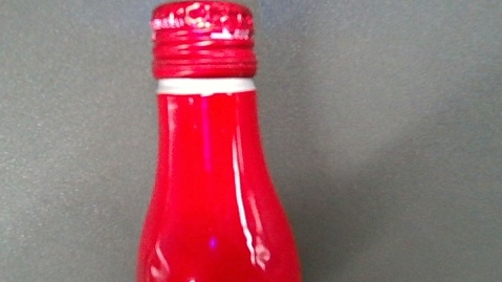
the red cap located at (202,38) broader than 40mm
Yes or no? no
